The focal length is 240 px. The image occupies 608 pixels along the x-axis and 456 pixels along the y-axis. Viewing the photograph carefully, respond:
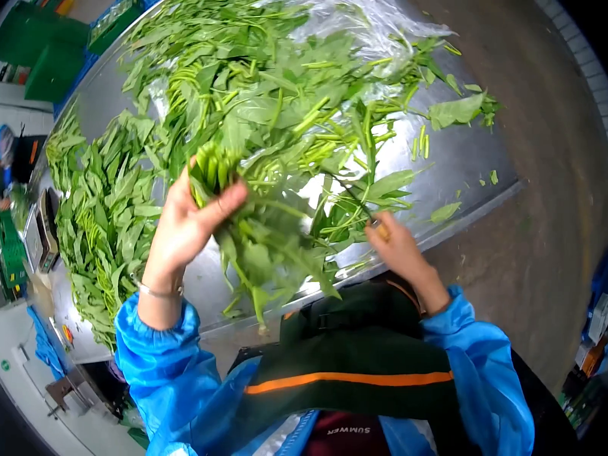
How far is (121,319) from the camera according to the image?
213 mm

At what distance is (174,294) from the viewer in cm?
22.4

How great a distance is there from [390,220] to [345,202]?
0.140m

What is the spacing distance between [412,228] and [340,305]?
0.791ft

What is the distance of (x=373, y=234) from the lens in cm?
36.8

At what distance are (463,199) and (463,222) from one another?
5.2 centimetres

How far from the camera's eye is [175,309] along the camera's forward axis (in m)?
0.232

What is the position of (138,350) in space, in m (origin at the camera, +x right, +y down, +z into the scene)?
(-0.192, 0.145, 0.195)

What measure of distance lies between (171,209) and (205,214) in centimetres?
3.4

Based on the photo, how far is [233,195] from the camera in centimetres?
20.6

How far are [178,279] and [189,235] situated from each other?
0.233 feet

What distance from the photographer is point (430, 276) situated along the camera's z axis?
1.028 feet

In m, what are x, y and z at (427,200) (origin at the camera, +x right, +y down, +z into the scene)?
(0.272, -0.062, 0.463)

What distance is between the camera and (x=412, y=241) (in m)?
0.340

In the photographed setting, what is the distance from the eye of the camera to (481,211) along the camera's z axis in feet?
1.446

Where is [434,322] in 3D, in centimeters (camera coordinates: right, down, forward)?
(20.5, 14.3, 29.9)

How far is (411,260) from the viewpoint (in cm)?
32.4
